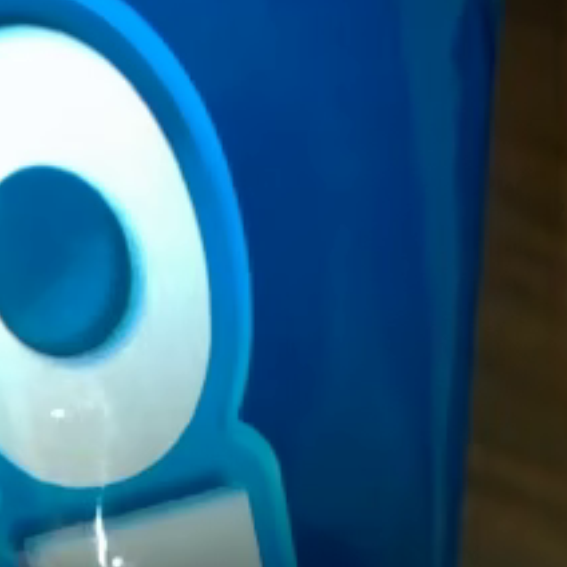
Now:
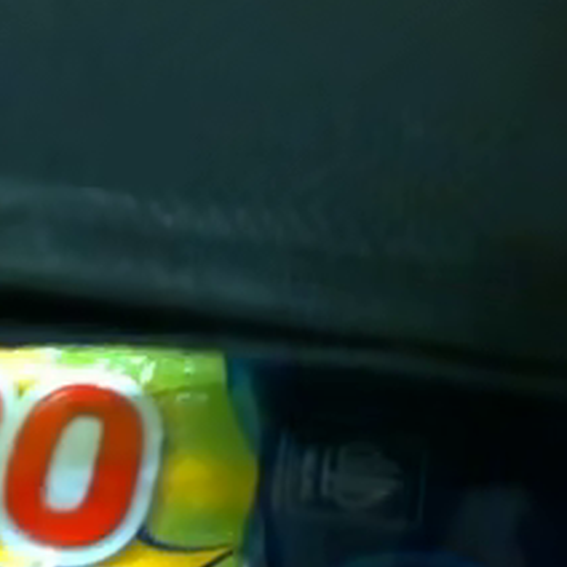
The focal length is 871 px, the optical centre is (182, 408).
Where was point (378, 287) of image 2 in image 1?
out of view
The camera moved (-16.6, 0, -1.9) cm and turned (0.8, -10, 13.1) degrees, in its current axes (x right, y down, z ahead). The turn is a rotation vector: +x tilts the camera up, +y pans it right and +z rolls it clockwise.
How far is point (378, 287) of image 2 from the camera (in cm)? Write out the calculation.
Match in image 1: out of view, so can't triangulate
Depth ≈ 8.4 cm
